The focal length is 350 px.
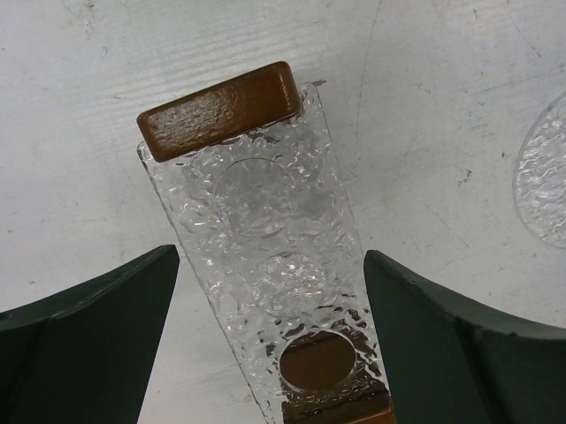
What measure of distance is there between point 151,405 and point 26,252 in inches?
5.68

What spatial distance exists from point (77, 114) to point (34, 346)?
0.167 m

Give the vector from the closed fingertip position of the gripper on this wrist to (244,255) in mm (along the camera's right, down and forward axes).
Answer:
(-11, 1, 6)

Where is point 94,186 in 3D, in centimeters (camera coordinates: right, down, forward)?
(-11.2, -1.8, 20.8)

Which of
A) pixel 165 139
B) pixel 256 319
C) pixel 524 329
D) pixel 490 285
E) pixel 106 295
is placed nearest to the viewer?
pixel 524 329

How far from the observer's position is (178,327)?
0.796ft

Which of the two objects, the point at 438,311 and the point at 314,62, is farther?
the point at 314,62

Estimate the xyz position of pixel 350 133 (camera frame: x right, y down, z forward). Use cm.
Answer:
(4.1, -4.9, 20.7)

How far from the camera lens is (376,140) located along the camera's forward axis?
209 millimetres

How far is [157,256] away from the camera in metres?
0.129

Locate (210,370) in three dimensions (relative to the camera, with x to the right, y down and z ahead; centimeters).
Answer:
(-5.2, 11.5, 25.7)

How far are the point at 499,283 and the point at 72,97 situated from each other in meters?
0.301

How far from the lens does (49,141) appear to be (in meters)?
0.198

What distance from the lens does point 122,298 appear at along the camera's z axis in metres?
0.100

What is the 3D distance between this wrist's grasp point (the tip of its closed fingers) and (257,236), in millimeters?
10

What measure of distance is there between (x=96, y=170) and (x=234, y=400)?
195 millimetres

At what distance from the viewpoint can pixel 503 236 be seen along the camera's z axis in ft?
0.773

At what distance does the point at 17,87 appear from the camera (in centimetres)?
18.8

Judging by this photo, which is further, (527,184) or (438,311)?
(527,184)

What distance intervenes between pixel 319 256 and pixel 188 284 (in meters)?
0.113

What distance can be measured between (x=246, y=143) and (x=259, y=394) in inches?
5.09

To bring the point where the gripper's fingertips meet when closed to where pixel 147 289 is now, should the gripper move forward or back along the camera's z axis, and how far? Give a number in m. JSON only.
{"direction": "back", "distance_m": 0.031}

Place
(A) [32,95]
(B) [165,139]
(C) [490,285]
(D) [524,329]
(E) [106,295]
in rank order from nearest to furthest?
(D) [524,329]
(E) [106,295]
(B) [165,139]
(A) [32,95]
(C) [490,285]

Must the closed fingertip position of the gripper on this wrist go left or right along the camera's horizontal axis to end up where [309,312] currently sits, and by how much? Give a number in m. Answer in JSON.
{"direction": "right", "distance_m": 0.018}

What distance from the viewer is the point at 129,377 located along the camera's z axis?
10.6 cm

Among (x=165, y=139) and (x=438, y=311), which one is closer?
(x=438, y=311)

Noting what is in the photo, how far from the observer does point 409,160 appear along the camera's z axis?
0.704 feet
